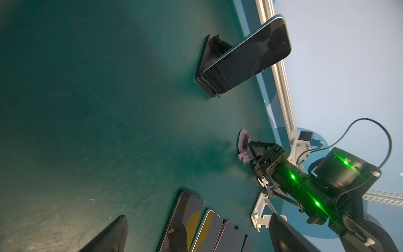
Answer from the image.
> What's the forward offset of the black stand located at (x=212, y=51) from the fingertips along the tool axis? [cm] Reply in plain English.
Ignoring sideways offset, the black stand located at (x=212, y=51) is ahead of the fingertips along the gripper's axis by 30.4 centimeters.
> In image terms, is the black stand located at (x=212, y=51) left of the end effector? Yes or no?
No
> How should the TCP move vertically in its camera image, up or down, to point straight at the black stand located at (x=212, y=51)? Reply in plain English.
In the wrist camera image, pointing straight at the black stand located at (x=212, y=51) requires the gripper to move up.
